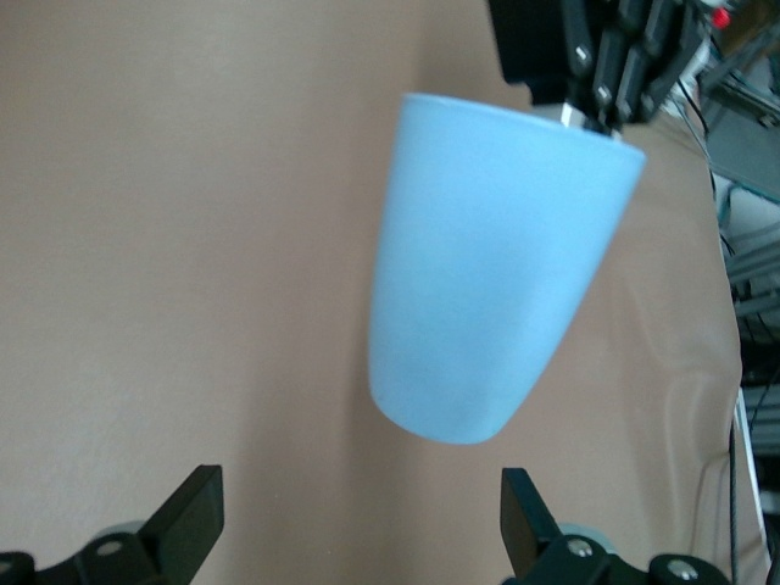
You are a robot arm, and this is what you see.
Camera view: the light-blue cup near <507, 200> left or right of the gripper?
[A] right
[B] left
[A] right
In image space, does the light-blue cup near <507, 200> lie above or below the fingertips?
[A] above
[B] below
[A] above
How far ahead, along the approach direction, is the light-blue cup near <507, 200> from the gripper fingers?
1.7 centimeters.
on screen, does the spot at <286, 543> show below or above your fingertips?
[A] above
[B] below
[B] below
